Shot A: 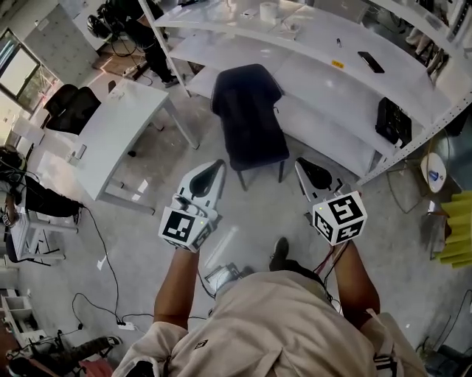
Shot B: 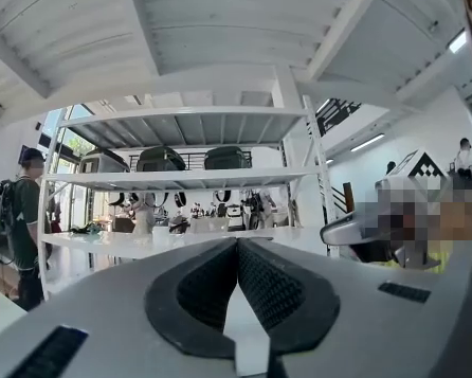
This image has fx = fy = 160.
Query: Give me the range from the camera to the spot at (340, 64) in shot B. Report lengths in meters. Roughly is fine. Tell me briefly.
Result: Around 1.5m.
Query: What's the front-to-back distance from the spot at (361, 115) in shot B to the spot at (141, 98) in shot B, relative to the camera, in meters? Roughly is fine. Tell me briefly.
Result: It's 1.5m farther away.
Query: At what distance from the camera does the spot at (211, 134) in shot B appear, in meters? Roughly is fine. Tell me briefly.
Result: About 1.3m from the camera.
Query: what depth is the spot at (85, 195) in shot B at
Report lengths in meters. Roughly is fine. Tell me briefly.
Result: Estimated at 4.5m.
